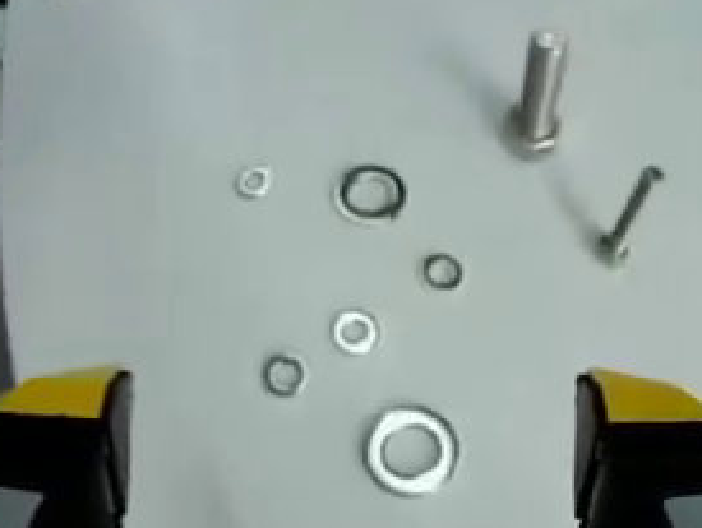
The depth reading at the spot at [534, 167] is 26 centimetres.
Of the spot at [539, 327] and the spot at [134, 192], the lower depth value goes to the spot at [539, 327].
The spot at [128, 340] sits 23 centimetres from the camera.
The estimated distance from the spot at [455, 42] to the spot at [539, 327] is 19 centimetres.
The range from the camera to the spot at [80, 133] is 31 centimetres.
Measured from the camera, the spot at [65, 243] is 26 centimetres away.
